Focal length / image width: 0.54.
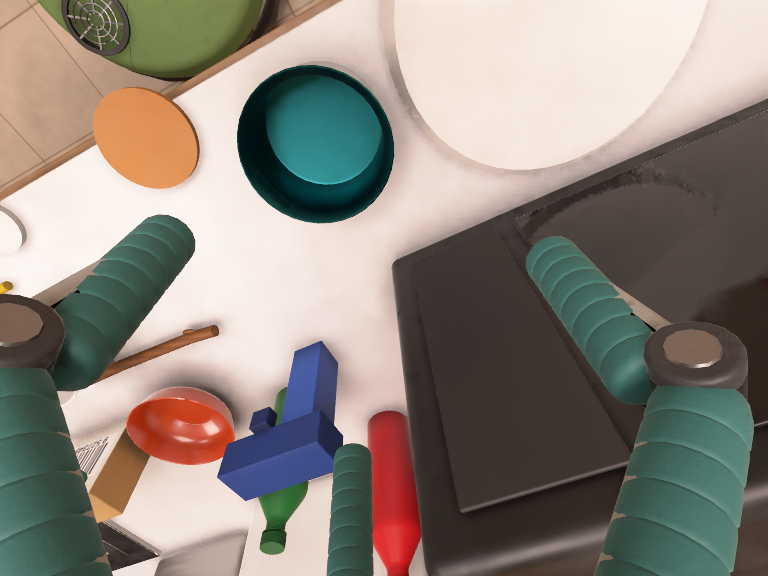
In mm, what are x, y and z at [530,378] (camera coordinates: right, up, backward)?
(102, -63, -295)

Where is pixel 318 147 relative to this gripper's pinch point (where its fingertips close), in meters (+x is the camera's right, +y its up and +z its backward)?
(-0.062, 0.161, -0.319)

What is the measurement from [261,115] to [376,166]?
118 millimetres

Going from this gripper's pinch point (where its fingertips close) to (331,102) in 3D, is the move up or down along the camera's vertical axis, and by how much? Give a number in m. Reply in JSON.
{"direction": "up", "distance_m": 0.198}

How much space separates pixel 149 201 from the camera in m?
0.48

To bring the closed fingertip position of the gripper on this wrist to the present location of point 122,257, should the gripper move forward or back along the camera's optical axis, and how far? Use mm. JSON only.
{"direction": "back", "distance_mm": 43}

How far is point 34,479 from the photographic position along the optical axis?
0.168ft

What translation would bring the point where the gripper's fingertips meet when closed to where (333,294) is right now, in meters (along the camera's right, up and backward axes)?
(-0.059, 0.004, -0.427)

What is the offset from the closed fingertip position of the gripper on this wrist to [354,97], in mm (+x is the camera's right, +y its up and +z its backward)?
(-22, 203, -294)

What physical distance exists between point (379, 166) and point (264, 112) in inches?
4.99

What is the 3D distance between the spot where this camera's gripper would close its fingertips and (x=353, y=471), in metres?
0.05

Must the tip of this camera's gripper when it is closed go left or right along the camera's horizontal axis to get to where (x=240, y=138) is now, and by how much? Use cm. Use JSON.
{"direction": "left", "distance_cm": 11.4}

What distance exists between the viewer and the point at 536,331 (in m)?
0.33

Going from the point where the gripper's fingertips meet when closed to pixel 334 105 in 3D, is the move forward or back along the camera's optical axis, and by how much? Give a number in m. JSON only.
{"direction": "forward", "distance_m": 0.298}

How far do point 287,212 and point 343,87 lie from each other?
13.8 cm

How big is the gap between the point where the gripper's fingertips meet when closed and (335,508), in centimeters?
6.0

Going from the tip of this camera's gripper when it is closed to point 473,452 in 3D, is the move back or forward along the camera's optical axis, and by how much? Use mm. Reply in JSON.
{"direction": "forward", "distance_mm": 142}

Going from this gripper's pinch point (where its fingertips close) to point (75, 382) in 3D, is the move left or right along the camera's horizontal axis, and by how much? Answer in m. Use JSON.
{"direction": "left", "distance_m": 0.044}

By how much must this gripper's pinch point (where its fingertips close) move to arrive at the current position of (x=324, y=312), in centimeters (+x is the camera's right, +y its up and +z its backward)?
(-7.3, -2.0, -44.2)

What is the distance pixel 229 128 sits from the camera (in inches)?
17.25
